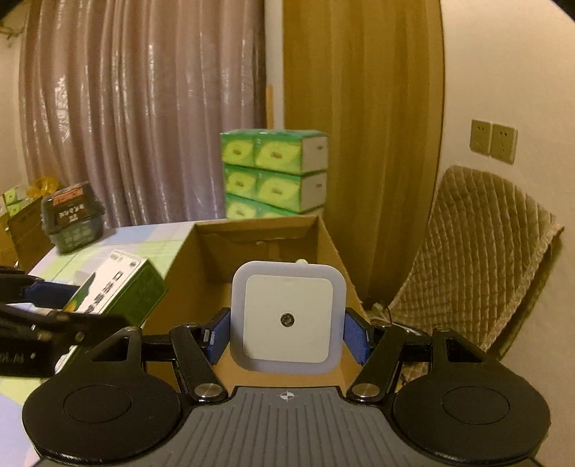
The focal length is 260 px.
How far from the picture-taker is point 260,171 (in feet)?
1.936

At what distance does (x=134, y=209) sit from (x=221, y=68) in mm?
998

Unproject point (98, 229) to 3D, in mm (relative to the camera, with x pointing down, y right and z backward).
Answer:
(-57, -562, -662)

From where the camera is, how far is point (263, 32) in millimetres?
1110

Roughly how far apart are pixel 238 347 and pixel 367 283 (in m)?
0.886

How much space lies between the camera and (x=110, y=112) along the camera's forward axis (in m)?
1.174

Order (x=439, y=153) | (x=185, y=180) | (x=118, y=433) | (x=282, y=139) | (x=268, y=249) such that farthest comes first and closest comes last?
(x=185, y=180), (x=439, y=153), (x=282, y=139), (x=268, y=249), (x=118, y=433)

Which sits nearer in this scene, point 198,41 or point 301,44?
point 301,44

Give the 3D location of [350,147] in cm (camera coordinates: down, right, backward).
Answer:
(-28.4, 18.0, -70.3)

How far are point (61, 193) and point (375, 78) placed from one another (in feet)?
3.055

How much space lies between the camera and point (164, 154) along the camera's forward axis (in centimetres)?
140.4

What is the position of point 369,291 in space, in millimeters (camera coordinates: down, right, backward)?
(160, 314, -971)

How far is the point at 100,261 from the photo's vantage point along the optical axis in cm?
56.9

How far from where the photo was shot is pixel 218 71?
122.4 centimetres

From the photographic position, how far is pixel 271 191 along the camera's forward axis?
58.7cm

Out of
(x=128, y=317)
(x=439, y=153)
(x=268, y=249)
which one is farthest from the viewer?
(x=439, y=153)

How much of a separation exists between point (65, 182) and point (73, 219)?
1.227 metres

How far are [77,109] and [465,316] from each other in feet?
7.021

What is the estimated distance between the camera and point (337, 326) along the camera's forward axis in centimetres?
12.7

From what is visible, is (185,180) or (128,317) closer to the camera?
(128,317)

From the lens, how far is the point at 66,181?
51.97 inches

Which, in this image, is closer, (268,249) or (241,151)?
(268,249)

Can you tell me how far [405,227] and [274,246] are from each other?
589 millimetres
